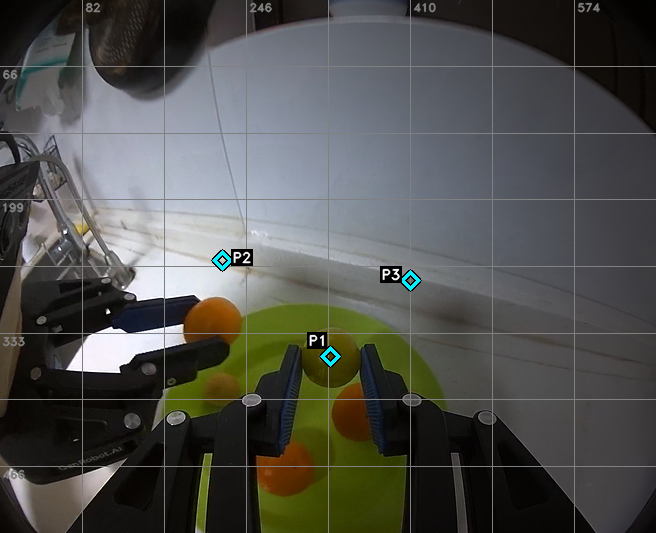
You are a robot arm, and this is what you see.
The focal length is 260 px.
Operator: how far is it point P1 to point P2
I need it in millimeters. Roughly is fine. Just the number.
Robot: 244
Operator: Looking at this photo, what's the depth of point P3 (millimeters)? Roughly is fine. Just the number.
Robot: 218
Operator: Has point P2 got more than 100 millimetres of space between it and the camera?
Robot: Yes
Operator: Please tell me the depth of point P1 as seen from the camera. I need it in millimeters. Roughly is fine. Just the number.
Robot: 105
